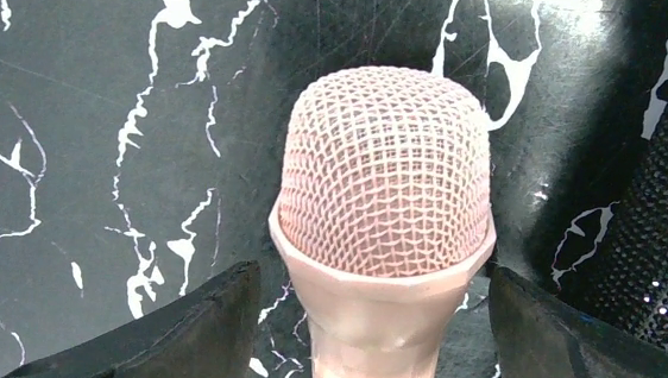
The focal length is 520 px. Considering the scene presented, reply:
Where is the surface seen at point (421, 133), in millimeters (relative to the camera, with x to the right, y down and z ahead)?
(16, -10, 95)

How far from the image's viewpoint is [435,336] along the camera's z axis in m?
0.114

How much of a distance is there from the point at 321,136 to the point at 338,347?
0.163 ft

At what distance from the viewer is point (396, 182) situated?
0.095 metres

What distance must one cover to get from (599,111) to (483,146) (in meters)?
0.043

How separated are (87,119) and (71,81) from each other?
10 mm

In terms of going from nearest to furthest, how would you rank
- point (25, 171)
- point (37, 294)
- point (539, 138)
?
point (539, 138) → point (25, 171) → point (37, 294)

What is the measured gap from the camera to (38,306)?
0.597ft

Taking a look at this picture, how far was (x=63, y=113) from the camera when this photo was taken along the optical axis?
0.478 feet

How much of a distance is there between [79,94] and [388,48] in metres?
0.082

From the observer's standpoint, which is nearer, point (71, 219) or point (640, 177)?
point (640, 177)

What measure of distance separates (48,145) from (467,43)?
11.7 cm

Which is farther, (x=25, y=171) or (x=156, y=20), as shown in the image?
(x=25, y=171)

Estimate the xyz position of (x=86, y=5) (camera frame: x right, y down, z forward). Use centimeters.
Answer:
(-5.9, -4.4, 13.1)

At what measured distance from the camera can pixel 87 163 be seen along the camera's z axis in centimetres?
15.2

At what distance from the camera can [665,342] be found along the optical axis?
10.5 centimetres

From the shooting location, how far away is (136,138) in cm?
14.6

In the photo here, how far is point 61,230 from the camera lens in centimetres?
16.5

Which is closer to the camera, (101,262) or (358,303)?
(358,303)

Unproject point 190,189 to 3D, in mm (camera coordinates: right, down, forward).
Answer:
(-40, 0, 151)

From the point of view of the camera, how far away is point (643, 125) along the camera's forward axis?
4.84 inches

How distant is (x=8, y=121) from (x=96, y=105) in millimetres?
27

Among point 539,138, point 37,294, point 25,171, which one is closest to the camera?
point 539,138
